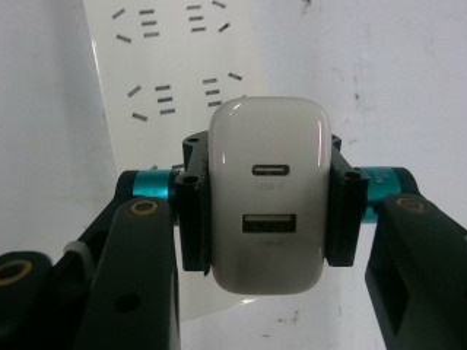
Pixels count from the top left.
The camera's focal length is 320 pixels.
* **the white charger width (real):** 0.03 metres
* **the white charger tip-to-tip length:** 0.06 metres
